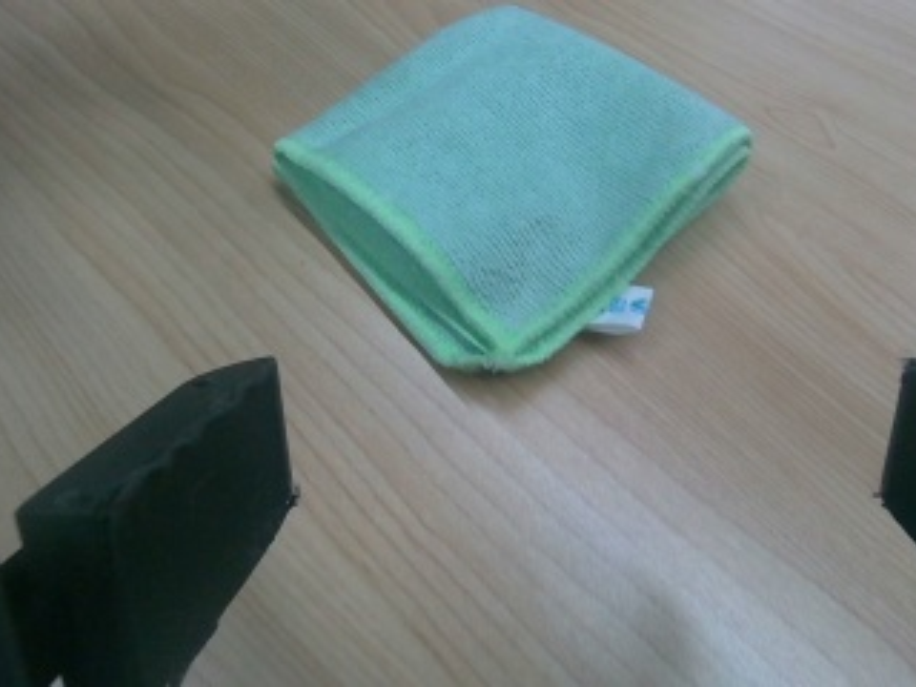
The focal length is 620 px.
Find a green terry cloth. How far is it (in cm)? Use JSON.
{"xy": [502, 176], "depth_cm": 19.8}
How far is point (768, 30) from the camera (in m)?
0.280
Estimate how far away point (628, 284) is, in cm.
19.6
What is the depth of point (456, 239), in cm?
18.5
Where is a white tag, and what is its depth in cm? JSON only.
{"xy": [619, 322], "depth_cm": 18.8}
